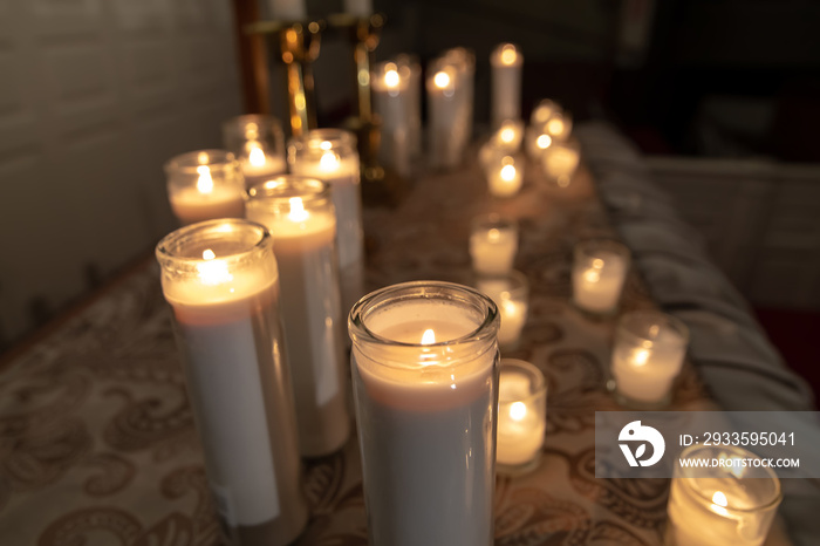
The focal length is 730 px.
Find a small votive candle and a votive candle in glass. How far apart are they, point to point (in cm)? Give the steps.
Small votive candle: at (520, 416), depth ≈ 46.1 cm
Votive candle in glass: at (309, 304), depth ≈ 45.3 cm
Offset in the image plane ≈ 15.1 cm
Depth offset = 46.1 - 45.3 = 0.8 cm
Total distance = √(offset in the image plane² + depth offset²) = √(15.1² + 0.8²) = 15.1 cm
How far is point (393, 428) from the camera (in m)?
0.346
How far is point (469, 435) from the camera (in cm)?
35.1
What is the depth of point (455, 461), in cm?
35.2
